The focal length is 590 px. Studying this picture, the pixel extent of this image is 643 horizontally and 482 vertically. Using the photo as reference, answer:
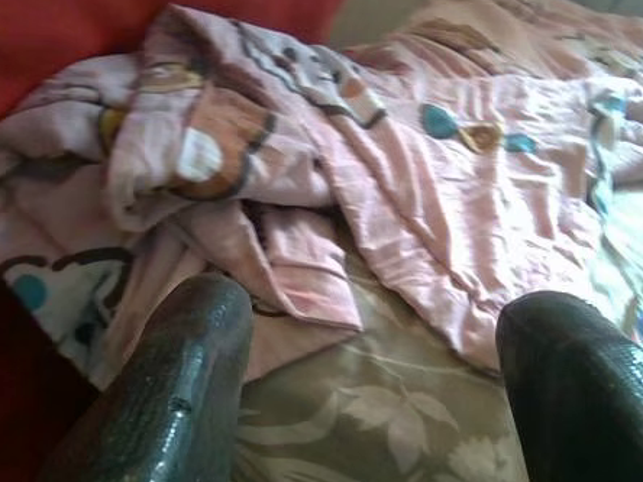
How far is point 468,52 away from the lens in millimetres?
968

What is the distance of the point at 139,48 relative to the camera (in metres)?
0.563

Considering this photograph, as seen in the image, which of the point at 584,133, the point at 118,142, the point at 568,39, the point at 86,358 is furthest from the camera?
the point at 568,39

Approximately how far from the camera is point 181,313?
0.280 feet

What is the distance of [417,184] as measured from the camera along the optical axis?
1.761 feet

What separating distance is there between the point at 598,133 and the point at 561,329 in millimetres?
666

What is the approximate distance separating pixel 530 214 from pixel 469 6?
0.836m

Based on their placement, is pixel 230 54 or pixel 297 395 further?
pixel 230 54

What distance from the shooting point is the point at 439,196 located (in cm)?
53.7

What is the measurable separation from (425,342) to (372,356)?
0.139 feet

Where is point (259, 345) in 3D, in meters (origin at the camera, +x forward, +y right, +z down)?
(0.434, -0.046, 0.078)

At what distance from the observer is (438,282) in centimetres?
47.6

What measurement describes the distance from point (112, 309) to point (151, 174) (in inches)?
4.89

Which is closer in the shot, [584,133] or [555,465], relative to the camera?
[555,465]

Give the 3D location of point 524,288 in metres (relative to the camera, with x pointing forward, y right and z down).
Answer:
(0.494, 0.172, 0.041)

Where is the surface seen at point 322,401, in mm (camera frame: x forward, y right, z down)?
(434, 0, 121)

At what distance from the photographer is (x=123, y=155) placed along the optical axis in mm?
384

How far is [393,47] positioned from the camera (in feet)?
3.153

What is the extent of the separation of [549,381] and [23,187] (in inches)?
18.45

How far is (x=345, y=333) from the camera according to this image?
0.442m

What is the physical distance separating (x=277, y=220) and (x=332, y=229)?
0.166 feet

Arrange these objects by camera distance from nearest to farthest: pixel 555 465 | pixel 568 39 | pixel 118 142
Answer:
1. pixel 555 465
2. pixel 118 142
3. pixel 568 39

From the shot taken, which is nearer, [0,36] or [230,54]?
[0,36]
